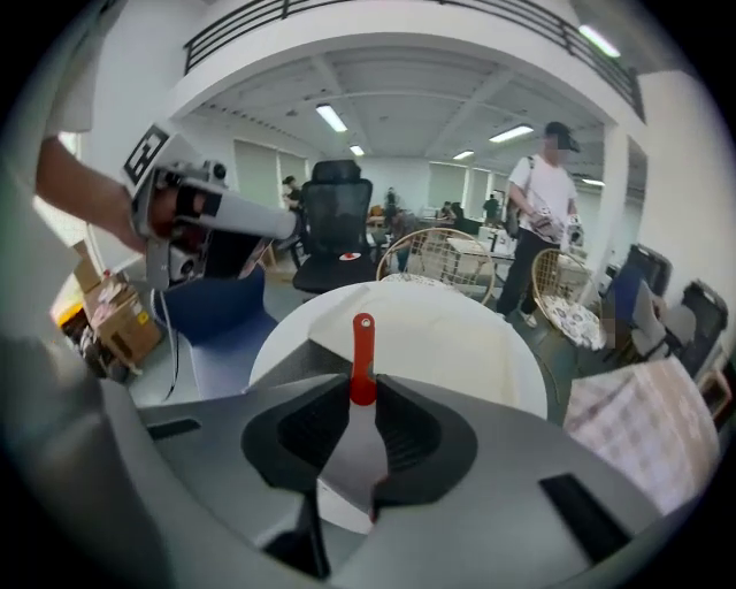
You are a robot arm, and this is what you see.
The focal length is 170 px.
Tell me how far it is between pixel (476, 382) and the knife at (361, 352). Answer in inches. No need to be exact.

Around 5 inches.

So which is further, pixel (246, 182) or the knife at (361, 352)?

Pixel (246, 182).

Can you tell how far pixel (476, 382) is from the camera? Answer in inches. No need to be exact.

Around 6 inches.

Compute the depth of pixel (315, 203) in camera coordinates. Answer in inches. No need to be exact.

Around 46 inches.

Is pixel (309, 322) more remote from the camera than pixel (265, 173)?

No.

